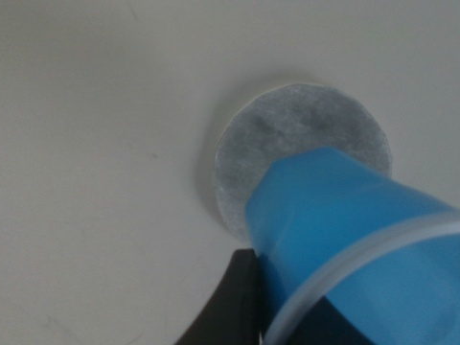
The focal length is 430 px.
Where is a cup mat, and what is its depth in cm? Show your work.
Position in the image: (282, 119)
Edge pixels: (214, 183), (370, 115)
Apparent size = sqrt((370 - 214)^2 + (183 - 115)^2) = 170 px
Actual size ≈ 8.4 cm
Depth = focal length * actual size / apparent size = 430 * 8.4 / 170 = 21.2 cm
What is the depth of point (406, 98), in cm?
22.0
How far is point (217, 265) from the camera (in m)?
0.224
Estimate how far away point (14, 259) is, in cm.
21.4
